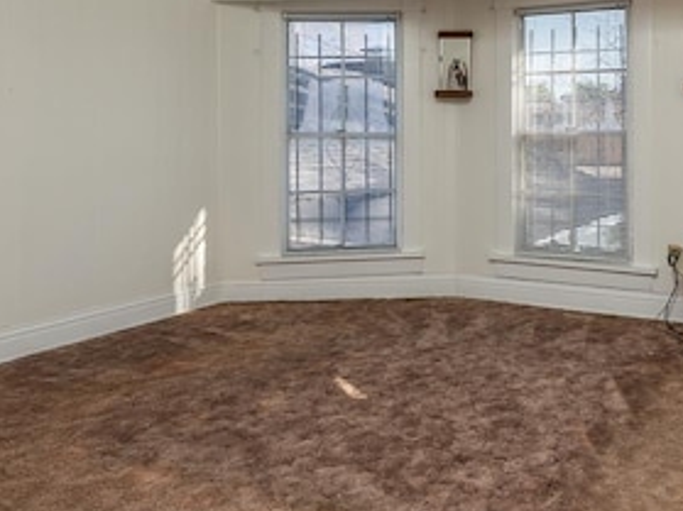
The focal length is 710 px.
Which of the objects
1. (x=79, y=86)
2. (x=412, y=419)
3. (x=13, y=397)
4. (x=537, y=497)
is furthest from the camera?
(x=79, y=86)

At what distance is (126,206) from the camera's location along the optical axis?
496cm

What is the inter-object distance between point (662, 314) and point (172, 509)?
10.1 ft

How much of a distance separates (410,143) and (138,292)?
2.06 metres

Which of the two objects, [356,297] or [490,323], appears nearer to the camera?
[490,323]

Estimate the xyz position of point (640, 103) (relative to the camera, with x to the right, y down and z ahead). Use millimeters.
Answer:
(1933, -976, 4248)

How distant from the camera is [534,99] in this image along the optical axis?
15.7 ft

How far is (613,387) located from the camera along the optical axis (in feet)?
11.0

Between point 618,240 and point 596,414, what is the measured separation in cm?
182

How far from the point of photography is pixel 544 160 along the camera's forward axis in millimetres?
4801

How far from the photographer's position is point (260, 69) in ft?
17.4

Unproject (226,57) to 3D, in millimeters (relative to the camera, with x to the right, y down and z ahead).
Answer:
(-804, -1461, 5339)

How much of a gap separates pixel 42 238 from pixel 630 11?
384cm

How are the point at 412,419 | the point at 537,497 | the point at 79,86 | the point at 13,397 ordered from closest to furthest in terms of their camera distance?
the point at 537,497
the point at 412,419
the point at 13,397
the point at 79,86

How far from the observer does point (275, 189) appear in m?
5.41

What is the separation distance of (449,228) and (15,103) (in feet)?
9.19

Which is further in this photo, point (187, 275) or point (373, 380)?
point (187, 275)

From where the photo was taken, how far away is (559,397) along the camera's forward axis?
10.8 feet

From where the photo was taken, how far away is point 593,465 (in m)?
2.63

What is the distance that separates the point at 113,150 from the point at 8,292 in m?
1.00

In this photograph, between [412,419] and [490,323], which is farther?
[490,323]

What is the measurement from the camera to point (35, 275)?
459 cm

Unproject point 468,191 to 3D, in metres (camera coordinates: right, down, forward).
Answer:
(0.95, -0.47, 5.16)
